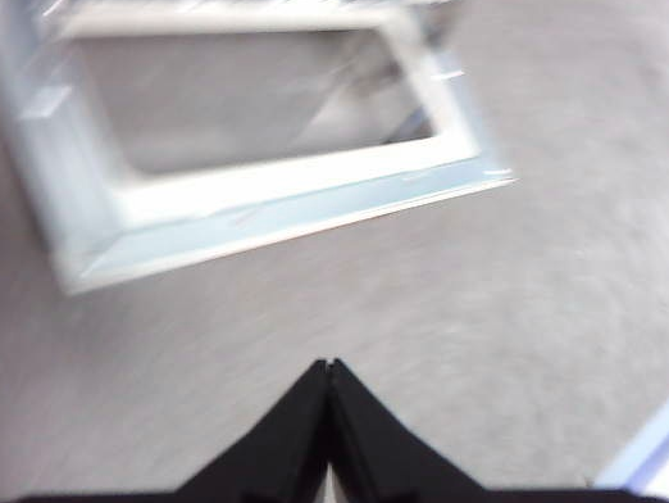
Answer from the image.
the open door @ (294, 189) compared to pixel (486, 75), nearer	The open door @ (294, 189).
depth reading for pixel (397, 23)	17.8 inches.
pixel (642, 231) camera range	21.6 inches.
which farther pixel (509, 494) vs pixel (524, 105)	Pixel (524, 105).
pixel (396, 69) range from camera	17.2 inches.
